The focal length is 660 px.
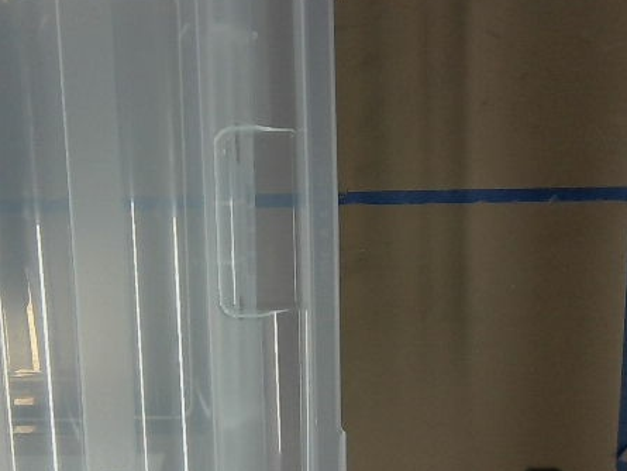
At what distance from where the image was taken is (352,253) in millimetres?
486

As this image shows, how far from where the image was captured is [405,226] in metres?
0.486

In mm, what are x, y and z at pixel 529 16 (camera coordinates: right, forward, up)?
(152, 477, 155)

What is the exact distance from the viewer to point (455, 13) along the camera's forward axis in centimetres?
47.3

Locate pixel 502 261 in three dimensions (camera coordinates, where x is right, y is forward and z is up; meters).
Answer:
(0.139, 0.494, -0.019)

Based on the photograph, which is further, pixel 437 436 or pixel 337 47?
pixel 437 436

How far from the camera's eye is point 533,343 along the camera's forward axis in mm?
503

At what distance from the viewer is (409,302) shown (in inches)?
19.40

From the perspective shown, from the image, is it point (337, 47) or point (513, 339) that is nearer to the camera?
point (337, 47)

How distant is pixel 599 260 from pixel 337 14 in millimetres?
263

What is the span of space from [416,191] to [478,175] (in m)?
0.046

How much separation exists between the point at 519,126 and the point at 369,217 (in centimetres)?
12.5

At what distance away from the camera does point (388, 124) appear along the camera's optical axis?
18.81 inches

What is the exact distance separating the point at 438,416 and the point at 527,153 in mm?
207

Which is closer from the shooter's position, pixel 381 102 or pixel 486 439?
pixel 381 102

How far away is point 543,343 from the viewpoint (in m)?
0.503

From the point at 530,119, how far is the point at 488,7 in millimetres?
84

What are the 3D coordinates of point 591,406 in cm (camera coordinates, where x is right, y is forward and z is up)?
(21.1, 51.1, -13.1)

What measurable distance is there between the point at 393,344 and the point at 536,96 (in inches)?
8.15

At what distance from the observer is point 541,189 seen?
1.610 feet

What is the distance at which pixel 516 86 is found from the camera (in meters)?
0.481
